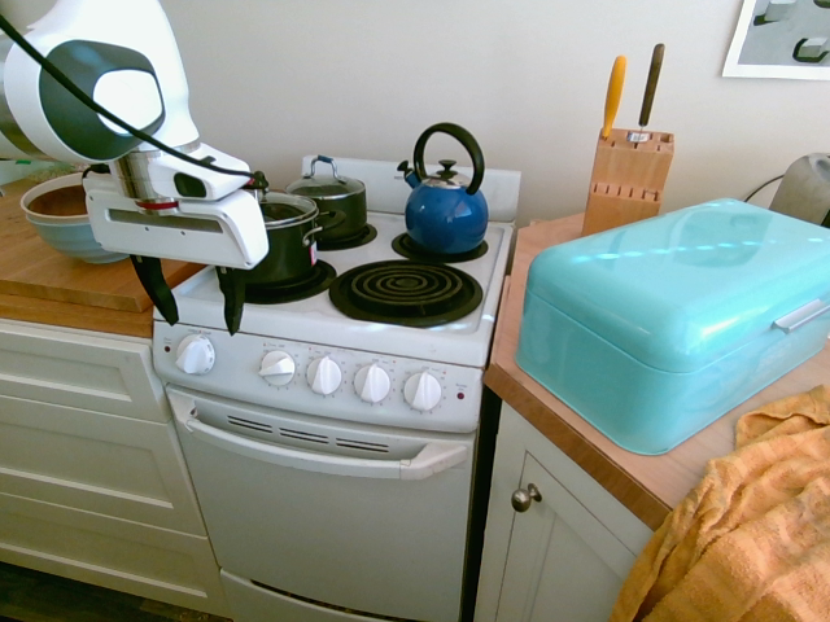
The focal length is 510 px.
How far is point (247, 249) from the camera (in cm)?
51.7
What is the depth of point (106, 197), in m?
0.534
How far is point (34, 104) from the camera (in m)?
0.360
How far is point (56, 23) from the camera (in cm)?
37.9
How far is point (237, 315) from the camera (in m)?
0.596
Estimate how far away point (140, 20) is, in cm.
42.7
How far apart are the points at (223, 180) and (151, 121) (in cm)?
8.0
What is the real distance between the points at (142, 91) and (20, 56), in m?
0.078
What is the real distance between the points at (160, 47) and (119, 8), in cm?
4.0
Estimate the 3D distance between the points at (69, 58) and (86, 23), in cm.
5.0
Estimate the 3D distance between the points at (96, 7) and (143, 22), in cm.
3.6
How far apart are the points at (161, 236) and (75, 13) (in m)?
0.212
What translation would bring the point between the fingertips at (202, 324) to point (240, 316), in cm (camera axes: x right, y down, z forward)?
5.0, -1.0, -1.2
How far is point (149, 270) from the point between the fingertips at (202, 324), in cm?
8.6
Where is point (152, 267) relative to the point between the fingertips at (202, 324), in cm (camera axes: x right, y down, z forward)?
-4.2, -6.6, -3.7
